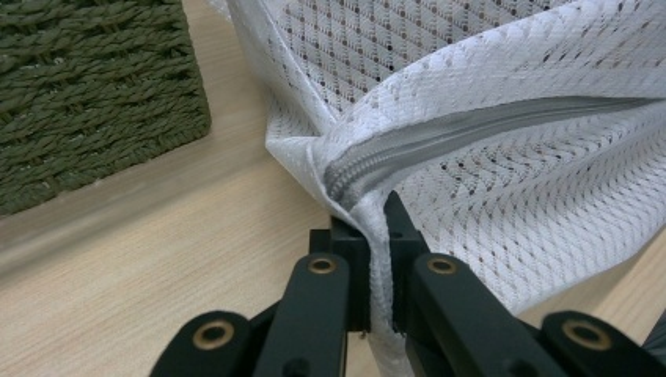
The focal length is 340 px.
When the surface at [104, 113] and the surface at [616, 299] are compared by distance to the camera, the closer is the surface at [104, 113].
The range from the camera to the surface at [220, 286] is 155 millimetres.
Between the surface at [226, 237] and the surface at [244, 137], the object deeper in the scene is the surface at [244, 137].
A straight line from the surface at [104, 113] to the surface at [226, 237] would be 80 millimetres long.
